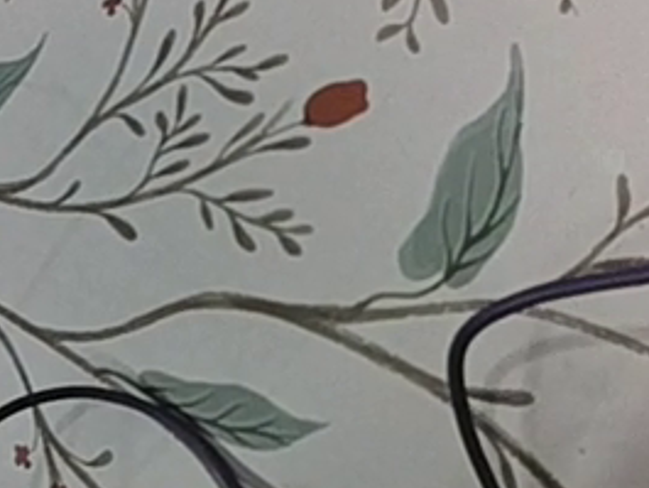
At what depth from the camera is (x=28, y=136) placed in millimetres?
139

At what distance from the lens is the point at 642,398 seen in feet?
0.312

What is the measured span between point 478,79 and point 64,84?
71mm

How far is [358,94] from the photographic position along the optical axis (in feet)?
0.379

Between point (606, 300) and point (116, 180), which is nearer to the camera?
point (606, 300)

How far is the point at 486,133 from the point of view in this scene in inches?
4.23

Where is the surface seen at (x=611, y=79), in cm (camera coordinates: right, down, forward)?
(3.7, -2.1, 10.2)

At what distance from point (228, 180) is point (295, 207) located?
0.012 m

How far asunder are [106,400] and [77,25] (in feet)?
0.212

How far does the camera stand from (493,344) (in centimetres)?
10.3

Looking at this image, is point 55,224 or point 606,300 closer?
point 606,300

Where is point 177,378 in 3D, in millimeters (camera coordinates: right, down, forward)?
(-22, 20, 120)

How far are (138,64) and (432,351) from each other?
0.066 meters

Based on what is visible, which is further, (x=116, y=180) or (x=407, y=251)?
(x=116, y=180)

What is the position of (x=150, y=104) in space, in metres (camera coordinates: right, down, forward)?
(-0.027, -0.022, 0.129)

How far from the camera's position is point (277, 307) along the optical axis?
0.116 meters

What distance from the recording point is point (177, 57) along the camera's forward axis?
0.129m

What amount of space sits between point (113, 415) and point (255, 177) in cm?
4.3

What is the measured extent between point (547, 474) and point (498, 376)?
14 mm

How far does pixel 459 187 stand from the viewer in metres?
0.108

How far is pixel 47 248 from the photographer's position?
0.134 metres
